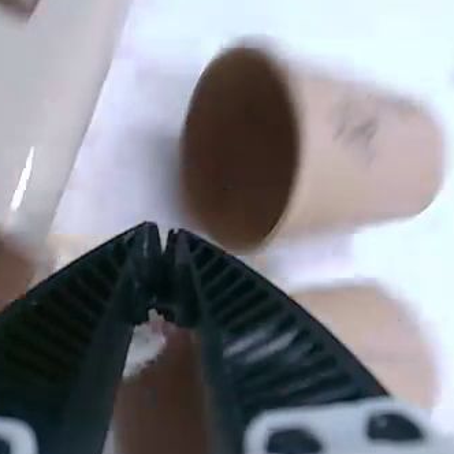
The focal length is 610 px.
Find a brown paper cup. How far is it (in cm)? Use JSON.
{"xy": [357, 170], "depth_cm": 19.7}
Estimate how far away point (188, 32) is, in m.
0.282
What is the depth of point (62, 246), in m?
0.217
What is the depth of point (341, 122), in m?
0.192
